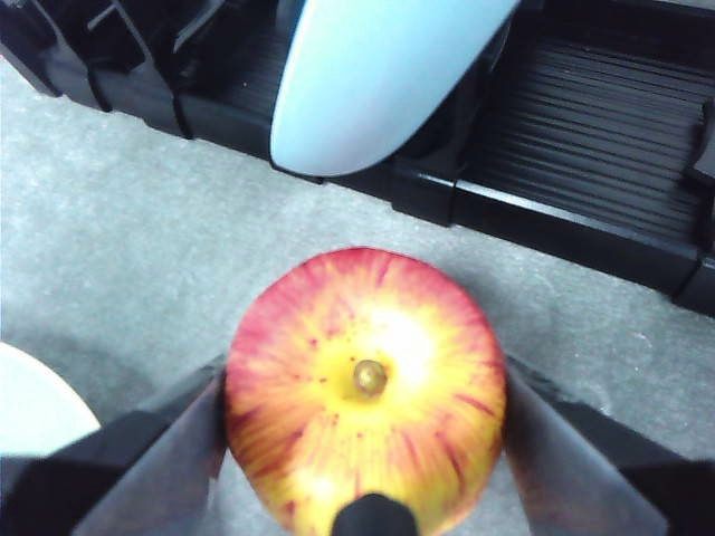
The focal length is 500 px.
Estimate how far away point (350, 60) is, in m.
0.08
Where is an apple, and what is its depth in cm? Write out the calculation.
Position in the image: (365, 385)
Endpoints: (226, 391), (504, 391)
Apparent size = 504 - 226 = 278 px
Real size ≈ 6.0 cm
Distance from the camera = focal length * real size / apparent size = 500 * 6.0 / 278 = 10.8 cm
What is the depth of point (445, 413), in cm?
10.3
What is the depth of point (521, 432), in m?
0.11
